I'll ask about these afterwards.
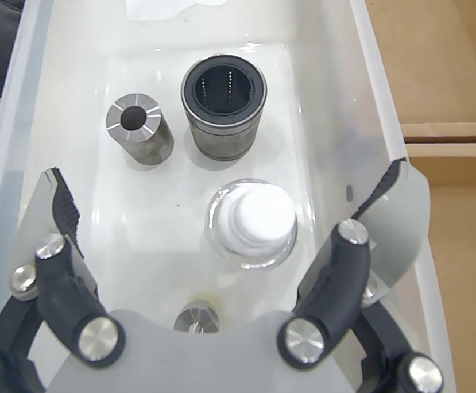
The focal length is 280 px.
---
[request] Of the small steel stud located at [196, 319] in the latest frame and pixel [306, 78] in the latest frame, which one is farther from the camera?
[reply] Of the pair pixel [306, 78] in the latest frame and the small steel stud located at [196, 319] in the latest frame, the one farther out is pixel [306, 78] in the latest frame.
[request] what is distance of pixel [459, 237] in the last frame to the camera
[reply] The estimated depth of pixel [459, 237] in the last frame from the camera is 215 millimeters.
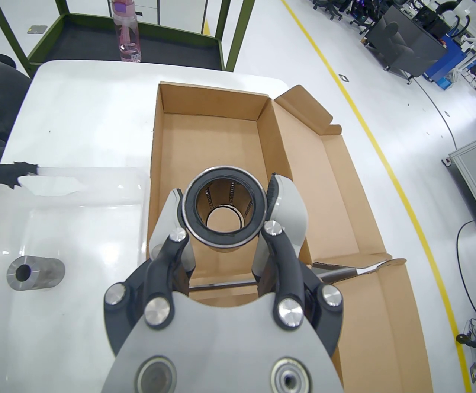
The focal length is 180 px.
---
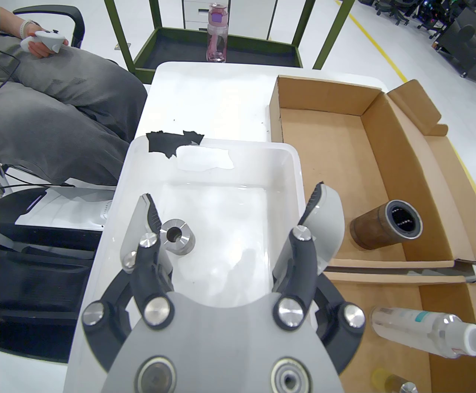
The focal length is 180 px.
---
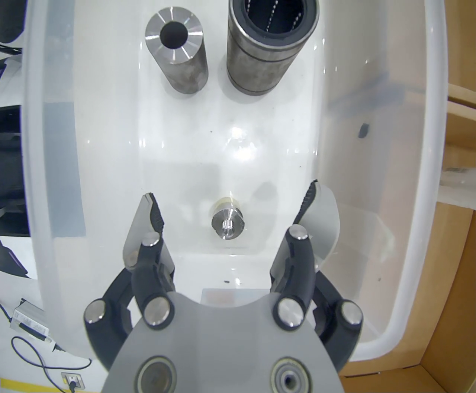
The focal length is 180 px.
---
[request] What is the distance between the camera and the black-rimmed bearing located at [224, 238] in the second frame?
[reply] Relative to the camera, the black-rimmed bearing located at [224, 238] in the second frame sits at a depth of 101 millimeters.
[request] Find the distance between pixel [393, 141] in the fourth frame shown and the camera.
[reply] From where the picture was taken, pixel [393, 141] in the fourth frame shown is about 97 millimeters away.
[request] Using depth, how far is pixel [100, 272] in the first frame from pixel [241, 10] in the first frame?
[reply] The real-world distance between pixel [100, 272] in the first frame and pixel [241, 10] in the first frame is approximately 233 millimeters.
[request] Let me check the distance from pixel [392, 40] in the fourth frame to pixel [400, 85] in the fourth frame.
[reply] The 3D distance between pixel [392, 40] in the fourth frame and pixel [400, 85] in the fourth frame comes to 30 millimeters.
